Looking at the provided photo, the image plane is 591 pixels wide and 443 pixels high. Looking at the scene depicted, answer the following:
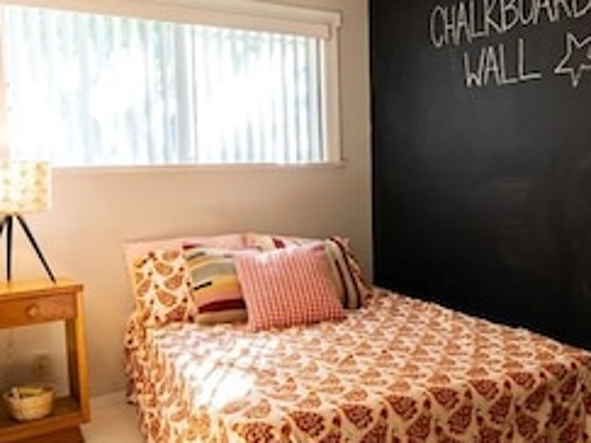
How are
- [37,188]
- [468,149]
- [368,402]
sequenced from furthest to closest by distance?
[468,149]
[37,188]
[368,402]

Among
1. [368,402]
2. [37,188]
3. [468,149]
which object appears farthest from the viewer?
[468,149]

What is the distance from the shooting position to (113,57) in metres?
3.56

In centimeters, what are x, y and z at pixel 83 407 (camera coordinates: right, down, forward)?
(-89, 80, 314)

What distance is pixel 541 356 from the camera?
97.4 inches

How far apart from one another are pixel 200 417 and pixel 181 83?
2.04 meters

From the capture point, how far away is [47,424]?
120 inches

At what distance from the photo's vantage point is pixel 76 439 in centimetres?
313

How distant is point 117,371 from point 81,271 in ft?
1.79

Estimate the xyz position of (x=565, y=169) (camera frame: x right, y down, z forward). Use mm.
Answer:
(1266, -244, 3124)

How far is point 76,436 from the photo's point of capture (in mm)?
3135

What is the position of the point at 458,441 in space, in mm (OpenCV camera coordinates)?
(534, 709, 2213)

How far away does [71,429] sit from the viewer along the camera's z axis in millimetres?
3130

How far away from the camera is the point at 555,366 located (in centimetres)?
240

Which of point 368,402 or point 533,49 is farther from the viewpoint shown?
point 533,49

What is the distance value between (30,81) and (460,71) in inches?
84.2

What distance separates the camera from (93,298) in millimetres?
3569

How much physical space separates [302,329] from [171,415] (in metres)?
0.68

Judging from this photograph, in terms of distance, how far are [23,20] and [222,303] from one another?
1600 millimetres

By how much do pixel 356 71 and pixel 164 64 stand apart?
122 cm

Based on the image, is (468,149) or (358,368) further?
(468,149)

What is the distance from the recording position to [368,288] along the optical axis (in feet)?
11.7
